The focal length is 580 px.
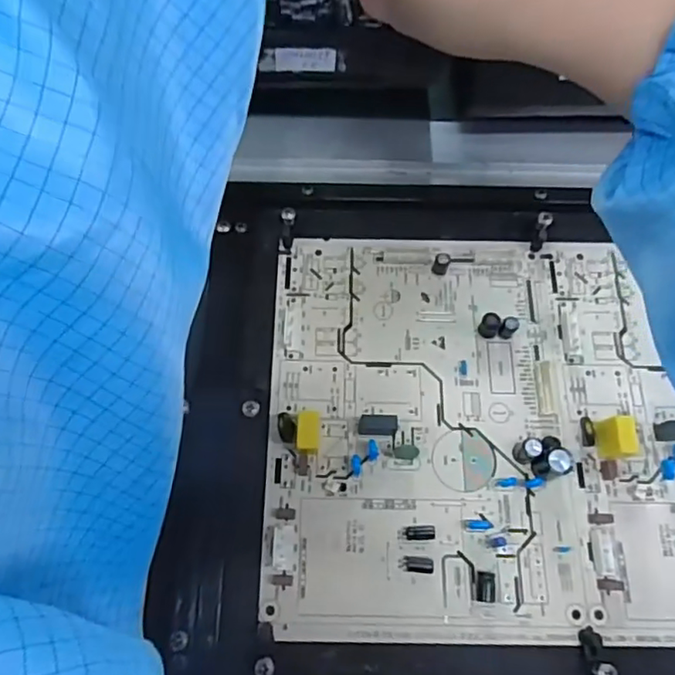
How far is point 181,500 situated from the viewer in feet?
0.879

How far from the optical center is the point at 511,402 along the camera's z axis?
29.6cm

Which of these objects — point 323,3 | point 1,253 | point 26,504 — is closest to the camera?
point 1,253

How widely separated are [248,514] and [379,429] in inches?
2.90

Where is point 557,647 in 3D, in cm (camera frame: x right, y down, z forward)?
(9.6, 13.5, 25.5)

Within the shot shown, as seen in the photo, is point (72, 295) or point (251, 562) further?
point (251, 562)

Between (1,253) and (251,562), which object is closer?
(1,253)

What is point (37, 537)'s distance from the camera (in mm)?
145

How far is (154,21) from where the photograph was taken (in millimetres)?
155

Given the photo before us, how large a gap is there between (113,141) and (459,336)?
0.220m

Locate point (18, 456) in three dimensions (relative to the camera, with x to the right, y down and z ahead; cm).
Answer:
(-7.0, 2.6, 12.9)

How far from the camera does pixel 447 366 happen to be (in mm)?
303

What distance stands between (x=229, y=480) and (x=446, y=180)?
20.7 cm

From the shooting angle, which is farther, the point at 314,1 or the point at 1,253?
the point at 314,1

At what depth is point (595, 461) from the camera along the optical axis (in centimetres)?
28.5

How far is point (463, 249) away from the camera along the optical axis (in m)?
0.326

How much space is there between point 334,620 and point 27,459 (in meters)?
0.174

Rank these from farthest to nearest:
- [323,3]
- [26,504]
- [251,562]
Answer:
1. [323,3]
2. [251,562]
3. [26,504]

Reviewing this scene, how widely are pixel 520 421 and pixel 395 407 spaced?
6.2cm

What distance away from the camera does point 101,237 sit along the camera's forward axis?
0.407 feet

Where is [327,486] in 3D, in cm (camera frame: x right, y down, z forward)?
(-0.5, 7.1, 28.0)

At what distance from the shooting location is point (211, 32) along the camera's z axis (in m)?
0.165

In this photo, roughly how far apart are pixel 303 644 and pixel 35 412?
6.87 inches
